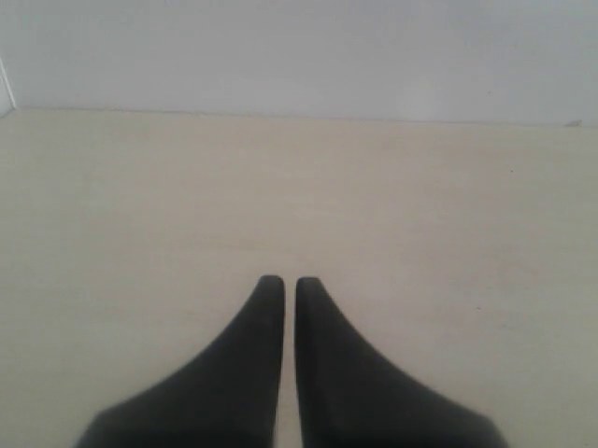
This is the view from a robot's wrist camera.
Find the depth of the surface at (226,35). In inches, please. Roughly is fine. 23 inches
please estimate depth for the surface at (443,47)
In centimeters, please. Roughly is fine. 60 centimeters
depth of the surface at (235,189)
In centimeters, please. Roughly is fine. 50 centimeters
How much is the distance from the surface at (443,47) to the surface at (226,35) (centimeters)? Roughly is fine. 28 centimeters
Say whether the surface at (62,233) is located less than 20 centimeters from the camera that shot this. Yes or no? no
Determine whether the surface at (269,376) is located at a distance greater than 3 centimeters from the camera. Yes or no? yes
